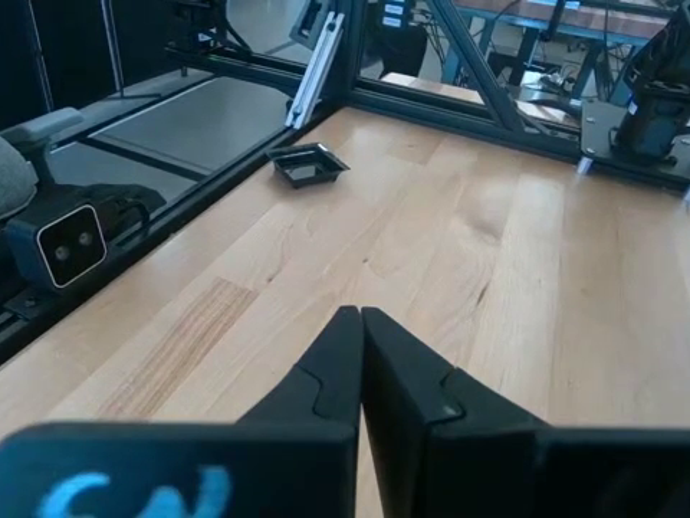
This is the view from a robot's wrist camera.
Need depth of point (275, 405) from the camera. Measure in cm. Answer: 6.2 centimeters
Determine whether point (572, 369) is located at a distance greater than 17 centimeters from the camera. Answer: yes
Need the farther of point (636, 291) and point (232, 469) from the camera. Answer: point (636, 291)
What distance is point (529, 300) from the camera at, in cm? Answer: 34.4 centimeters
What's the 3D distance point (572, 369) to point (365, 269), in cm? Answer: 14.8 centimeters
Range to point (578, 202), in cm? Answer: 47.2 centimeters
